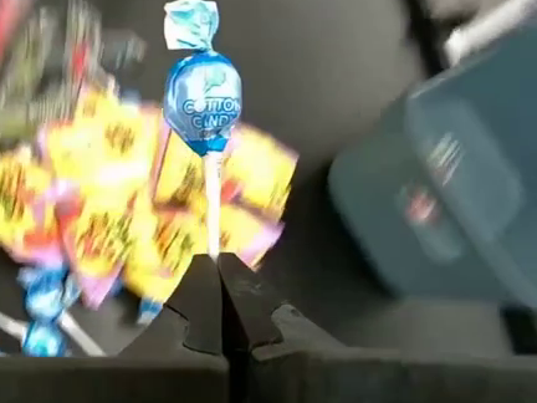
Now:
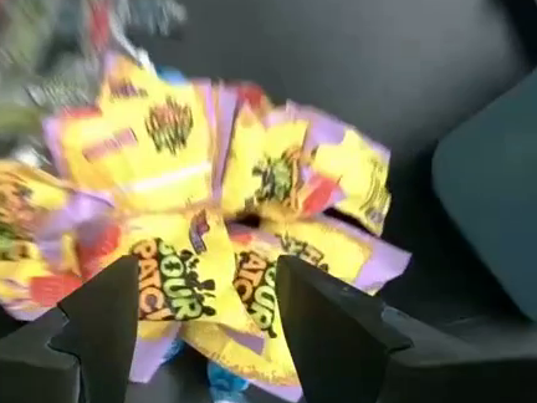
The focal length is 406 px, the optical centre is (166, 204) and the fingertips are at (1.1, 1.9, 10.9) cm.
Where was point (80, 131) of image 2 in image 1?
[61, 137]
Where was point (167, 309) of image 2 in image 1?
[104, 256]
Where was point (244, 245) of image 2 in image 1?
[167, 219]
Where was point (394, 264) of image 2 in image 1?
[275, 231]
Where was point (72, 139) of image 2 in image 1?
[55, 143]
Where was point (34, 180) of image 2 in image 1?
[29, 169]
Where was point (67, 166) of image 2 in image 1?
[51, 161]
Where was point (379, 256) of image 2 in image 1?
[266, 228]
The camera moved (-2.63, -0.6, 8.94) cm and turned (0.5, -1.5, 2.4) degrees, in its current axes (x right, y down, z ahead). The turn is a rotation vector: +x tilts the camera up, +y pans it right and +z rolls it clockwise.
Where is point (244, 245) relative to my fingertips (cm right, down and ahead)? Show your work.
In image 1: (167, 219)
Lens distortion: small
Corrected for the turn = (167, 219) rotated by (-0.5, 1.5, -2.4) degrees = (178, 222)
Disparity in x = 178 − 244 = -66 px
Pixels from centre = 178 − 166 = 12 px
Depth = (focal length × move right − pixels from centre × move ahead) / disparity = (406 × (-2.63) − 12 × 8.94) / (-66) = (-1067.78 − 107.28) / (-66) = -1175.06 / (-66) = 17.8 cm
Right of the camera = (x − centre x) × depth / focal length = (244 − 166) × 17.8 / 406 = 3.4 cm
Down from the camera = (y − centre y) × depth / focal length = (245 − 204) × 17.8 / 406 = 1.8 cm
Offset = (right, down, depth) − fingertips = (3.4, 1.8, 17.8) − (1.1, 1.9, 10.9) = (2.3, -0.1, 6.9) cm
Between the fingers? no
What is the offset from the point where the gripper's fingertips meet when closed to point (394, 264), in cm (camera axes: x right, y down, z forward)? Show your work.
In image 1: (275, 231)
Lens distortion: small
Corrected for the turn = (275, 231) rotated by (-0.5, 1.5, -2.4) degrees = (288, 230)
Disparity in x = 288 − 394 = -106 px
Pixels from centre = 288 − 166 = 122 px
Depth = (focal length × move right − pixels from centre × move ahead) / disparity = (406 × (-2.63) − 122 × 8.94) / (-106) = (-1067.78 − 1090.68) / (-106) = -2158.46 / (-106) = 20.4 cm
Right of the camera = (x − centre x) × depth / focal length = (394 − 166) × 20.4 / 406 = 11.5 cm
Down from the camera = (y − centre y) × depth / focal length = (264 − 204) × 20.4 / 406 = 3.0 cm
Offset = (right, down, depth) − fingertips = (11.5, 3.0, 20.4) − (1.1, 1.9, 10.9) = (10.4, 1.1, 9.5) cm
Between the fingers? no
